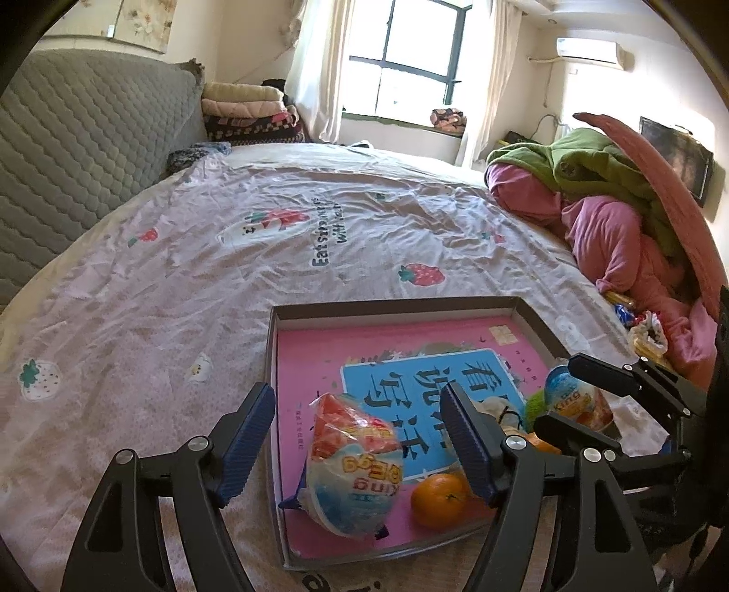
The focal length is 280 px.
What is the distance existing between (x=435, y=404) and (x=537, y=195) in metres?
0.850

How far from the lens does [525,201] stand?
747mm

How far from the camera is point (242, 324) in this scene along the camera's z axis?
269 millimetres

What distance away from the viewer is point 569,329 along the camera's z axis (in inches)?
13.38

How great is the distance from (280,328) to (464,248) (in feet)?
1.226

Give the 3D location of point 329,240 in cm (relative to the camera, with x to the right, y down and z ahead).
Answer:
(-4.8, -11.3, 43.0)

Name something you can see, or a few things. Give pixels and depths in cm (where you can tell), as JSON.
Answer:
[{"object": "grey quilted headboard", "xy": [69, 150]}, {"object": "pink-and-blue book", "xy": [410, 360], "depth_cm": 26.5}, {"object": "strawberry-print bedsheet", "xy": [274, 255], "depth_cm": 37.5}, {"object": "shallow brown tray", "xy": [397, 306], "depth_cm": 29.5}, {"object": "blue-and-red egg-shaped snack pack", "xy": [353, 474], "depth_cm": 11.1}, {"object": "bright window", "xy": [410, 59]}]

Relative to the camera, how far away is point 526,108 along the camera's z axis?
6.963ft

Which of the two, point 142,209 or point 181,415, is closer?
point 181,415

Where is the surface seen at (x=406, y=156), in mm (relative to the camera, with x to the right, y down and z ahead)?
(253, -854, 1362)

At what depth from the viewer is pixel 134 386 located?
18.3 cm

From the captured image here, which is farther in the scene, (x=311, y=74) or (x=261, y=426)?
(x=311, y=74)

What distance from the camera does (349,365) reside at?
255 mm

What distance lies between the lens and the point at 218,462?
0.215 ft

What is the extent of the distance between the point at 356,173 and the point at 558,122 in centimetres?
309.5

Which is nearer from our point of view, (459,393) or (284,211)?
(459,393)

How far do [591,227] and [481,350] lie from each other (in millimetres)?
568

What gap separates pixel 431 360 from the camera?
0.874 feet
